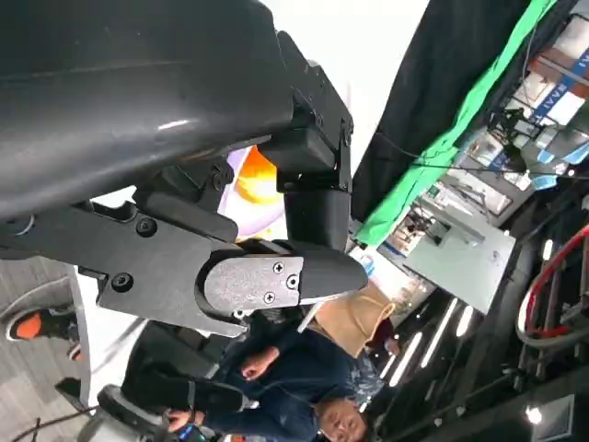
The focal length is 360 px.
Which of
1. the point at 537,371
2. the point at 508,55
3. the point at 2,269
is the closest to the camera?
the point at 508,55

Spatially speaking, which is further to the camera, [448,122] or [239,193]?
[448,122]

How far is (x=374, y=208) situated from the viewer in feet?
3.313

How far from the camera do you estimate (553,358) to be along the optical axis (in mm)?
2879

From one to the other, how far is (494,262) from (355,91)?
1.276 m

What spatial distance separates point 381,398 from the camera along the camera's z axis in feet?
14.749

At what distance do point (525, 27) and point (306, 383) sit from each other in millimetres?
1406

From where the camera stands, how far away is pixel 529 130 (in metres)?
1.139

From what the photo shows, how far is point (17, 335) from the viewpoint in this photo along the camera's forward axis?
111.0 cm

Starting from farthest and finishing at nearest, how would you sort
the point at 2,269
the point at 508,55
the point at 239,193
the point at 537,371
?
the point at 537,371 → the point at 2,269 → the point at 508,55 → the point at 239,193

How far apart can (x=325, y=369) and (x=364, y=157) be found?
1.023 metres

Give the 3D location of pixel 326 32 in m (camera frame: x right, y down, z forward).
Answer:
(0.024, -0.168, 0.319)

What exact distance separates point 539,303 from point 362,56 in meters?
4.136

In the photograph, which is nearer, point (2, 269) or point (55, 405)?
point (2, 269)

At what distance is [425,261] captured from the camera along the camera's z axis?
4.685ft

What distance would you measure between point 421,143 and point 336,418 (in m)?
1.090

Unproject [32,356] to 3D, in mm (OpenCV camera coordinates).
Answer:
(-952, 481, 1277)

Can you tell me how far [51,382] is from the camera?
1464 mm

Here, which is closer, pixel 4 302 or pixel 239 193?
pixel 239 193

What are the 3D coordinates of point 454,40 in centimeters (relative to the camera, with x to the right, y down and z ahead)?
(28.0, -33.2, 65.1)

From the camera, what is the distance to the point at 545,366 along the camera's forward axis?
290.6 centimetres

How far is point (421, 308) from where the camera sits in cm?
502.4

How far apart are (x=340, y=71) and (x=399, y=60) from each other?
0.189 metres
